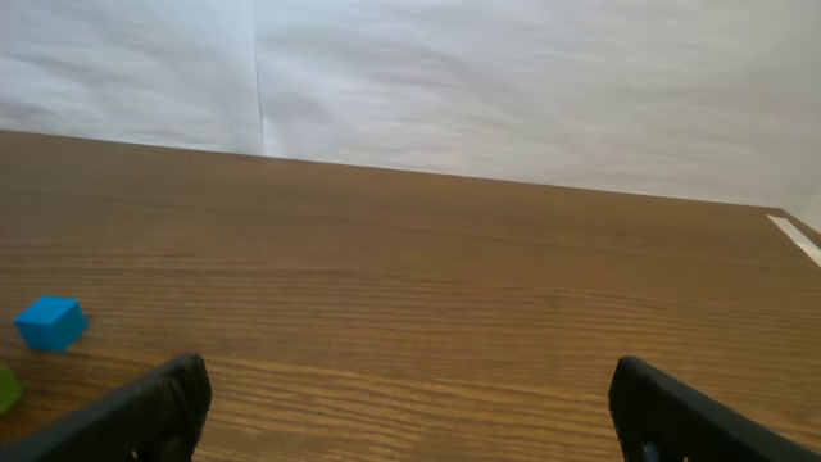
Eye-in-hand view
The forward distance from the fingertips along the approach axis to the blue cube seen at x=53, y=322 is 5.9 in.
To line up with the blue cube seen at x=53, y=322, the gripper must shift left.
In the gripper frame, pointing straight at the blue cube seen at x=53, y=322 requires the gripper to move down.
